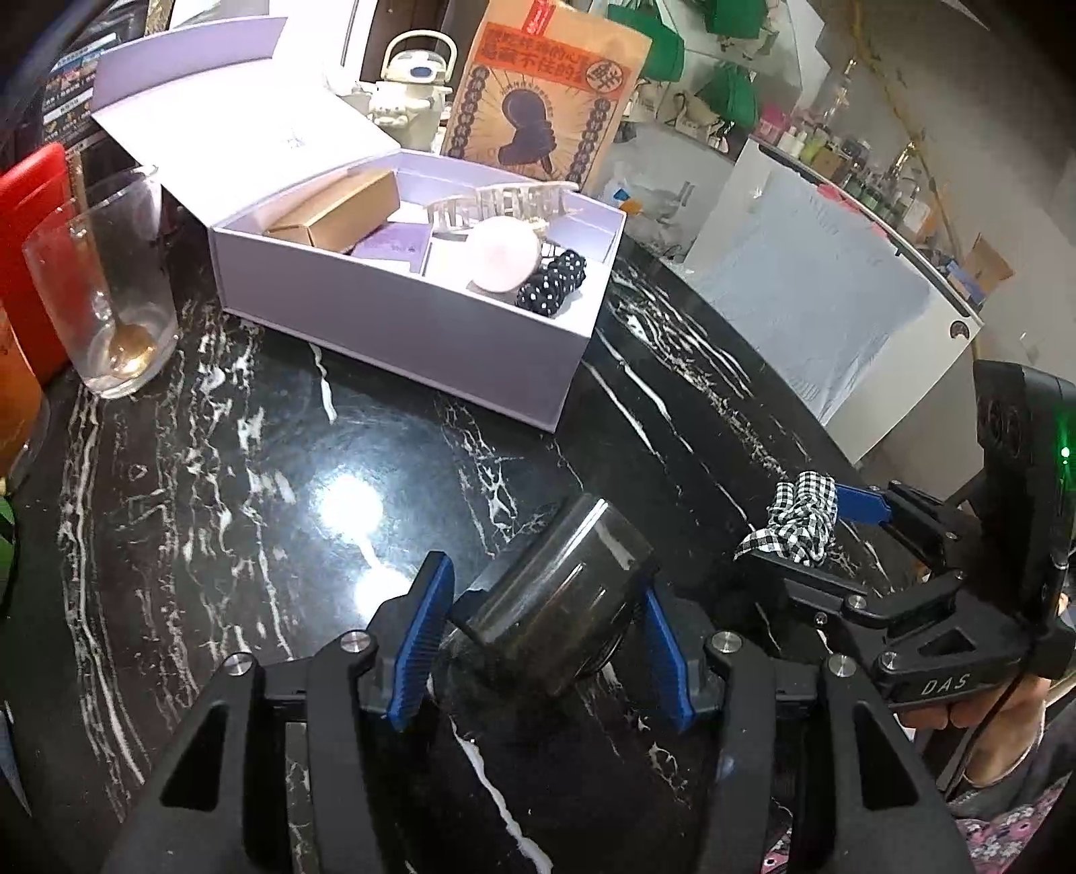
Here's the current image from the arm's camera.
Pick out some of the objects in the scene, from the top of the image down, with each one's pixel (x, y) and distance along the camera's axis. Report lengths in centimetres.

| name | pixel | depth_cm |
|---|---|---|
| brown cardboard box | [341, 214] | 21.0 |
| small purple box | [409, 243] | 24.9 |
| black polka dot scrunchie | [545, 291] | 23.9 |

